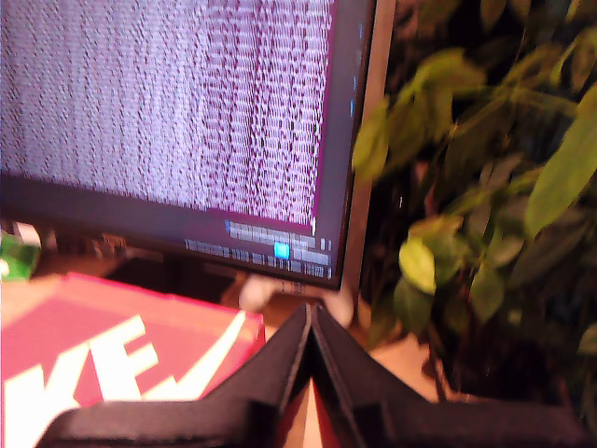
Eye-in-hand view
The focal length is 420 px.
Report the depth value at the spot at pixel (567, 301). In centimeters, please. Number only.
38.7
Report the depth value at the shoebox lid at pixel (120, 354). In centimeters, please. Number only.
35.2
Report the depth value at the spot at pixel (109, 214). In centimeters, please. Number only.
50.5
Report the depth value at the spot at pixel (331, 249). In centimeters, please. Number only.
43.8
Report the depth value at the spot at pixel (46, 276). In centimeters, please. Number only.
63.6
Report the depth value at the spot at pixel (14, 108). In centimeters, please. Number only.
49.9
